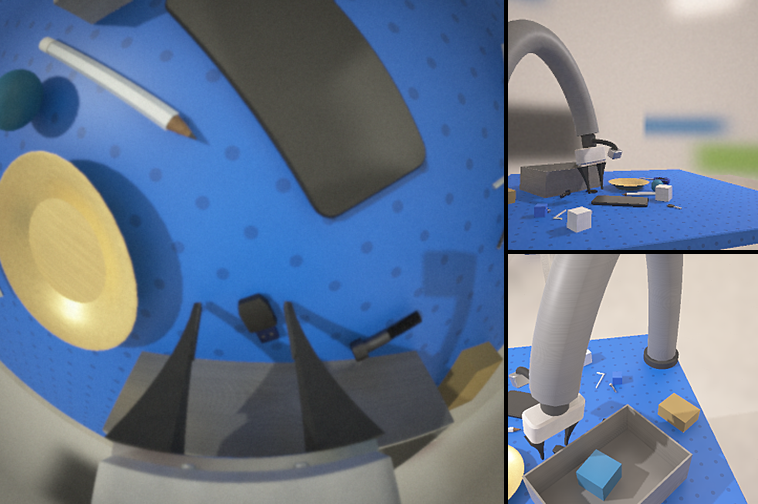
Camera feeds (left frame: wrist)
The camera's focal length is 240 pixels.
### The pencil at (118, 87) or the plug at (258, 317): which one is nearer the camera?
The pencil.

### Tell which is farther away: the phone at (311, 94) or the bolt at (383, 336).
The bolt is further away.

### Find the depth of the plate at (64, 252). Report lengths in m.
That's 0.124 m.

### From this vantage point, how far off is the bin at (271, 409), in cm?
12.1 cm.

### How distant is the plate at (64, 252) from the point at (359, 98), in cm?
Around 19.1 cm.

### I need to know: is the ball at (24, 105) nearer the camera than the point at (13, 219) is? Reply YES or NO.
YES

